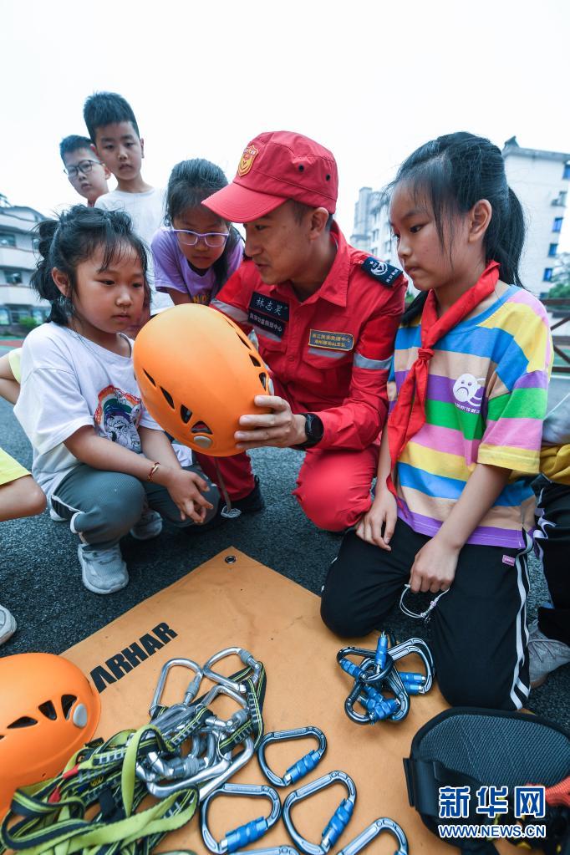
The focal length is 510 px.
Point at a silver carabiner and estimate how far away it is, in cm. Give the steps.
Pixel: (300, 764)
Edges: (263, 772), (324, 735)
Span in pixels = √((324 - 263)² + (772 - 735)²) = 71 px
Physical span ≈ 9.8 cm
Depth = focal length × physical span / span in pixels = 510 × 9.8 / 71 = 70.4 cm
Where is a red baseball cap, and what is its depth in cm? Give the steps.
Pixel: (277, 177)
Edges: (203, 202), (333, 158)
Span in pixels = √((333 - 203)² + (202 - 158)²) = 137 px
Physical span ≈ 24.4 cm
Depth = focal length × physical span / span in pixels = 510 × 24.4 / 137 = 90.8 cm
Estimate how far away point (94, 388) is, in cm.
102.8
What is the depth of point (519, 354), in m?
0.783
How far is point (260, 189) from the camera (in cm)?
89.9
